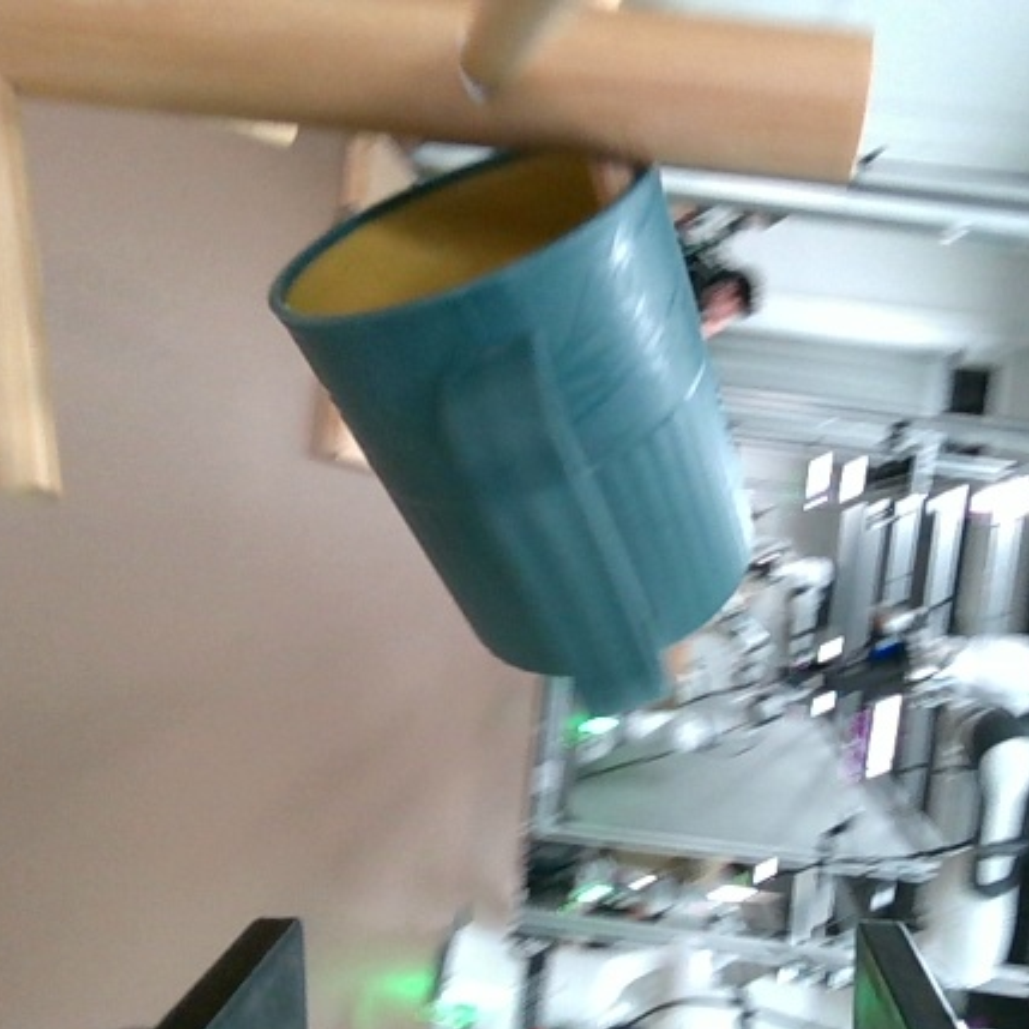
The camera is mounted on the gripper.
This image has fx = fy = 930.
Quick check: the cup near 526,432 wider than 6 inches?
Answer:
no
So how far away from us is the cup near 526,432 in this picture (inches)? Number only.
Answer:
6.6
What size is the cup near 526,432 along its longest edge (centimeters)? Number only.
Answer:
11.3
